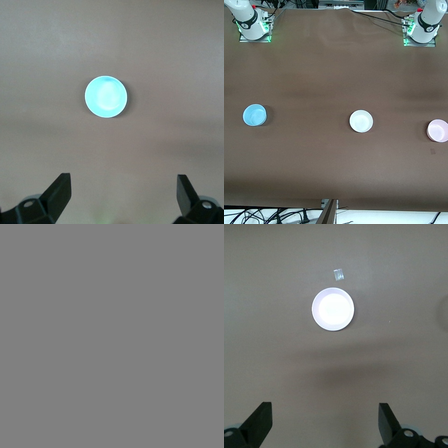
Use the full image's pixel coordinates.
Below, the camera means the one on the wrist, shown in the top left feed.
### Is the blue bowl located at (106, 97) more than 9 in in width?
(A) Yes (B) No
B

### Depth to the blue bowl located at (106, 97), please.
(A) 21.8 in (B) 39.0 in
A

